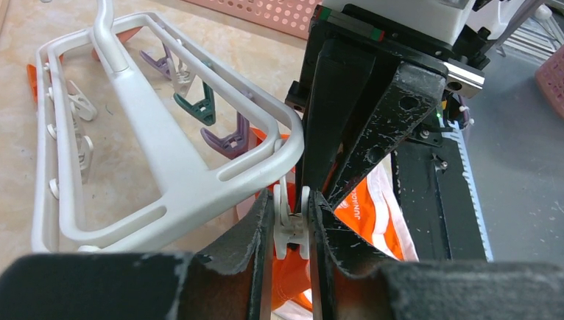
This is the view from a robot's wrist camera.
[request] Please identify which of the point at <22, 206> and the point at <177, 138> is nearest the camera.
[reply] the point at <177, 138>
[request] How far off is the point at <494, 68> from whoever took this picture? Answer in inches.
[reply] ~25.9 in
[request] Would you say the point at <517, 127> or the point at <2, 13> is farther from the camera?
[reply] the point at <517, 127>
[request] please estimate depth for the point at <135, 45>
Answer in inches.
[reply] ~16.8 in
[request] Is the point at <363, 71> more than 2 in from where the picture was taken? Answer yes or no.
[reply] yes
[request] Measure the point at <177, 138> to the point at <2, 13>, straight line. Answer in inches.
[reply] ~15.7 in
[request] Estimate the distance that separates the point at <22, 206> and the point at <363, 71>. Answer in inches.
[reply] ~12.7 in
